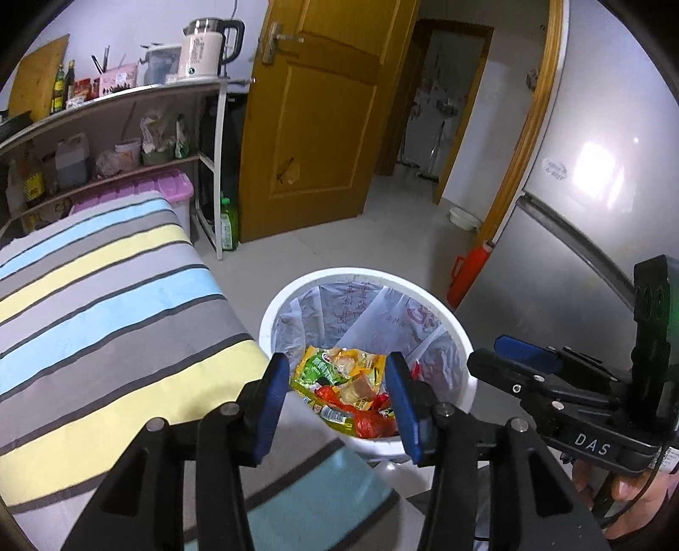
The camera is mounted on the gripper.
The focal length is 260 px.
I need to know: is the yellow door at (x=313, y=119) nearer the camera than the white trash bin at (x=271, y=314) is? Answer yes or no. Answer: no
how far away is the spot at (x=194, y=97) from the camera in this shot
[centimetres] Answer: 79.5
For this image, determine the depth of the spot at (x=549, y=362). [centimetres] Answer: 13.7
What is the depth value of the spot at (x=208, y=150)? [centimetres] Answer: 90.3
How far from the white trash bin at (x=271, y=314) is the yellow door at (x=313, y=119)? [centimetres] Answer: 103.2
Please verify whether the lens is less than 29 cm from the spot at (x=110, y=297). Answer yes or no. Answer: yes
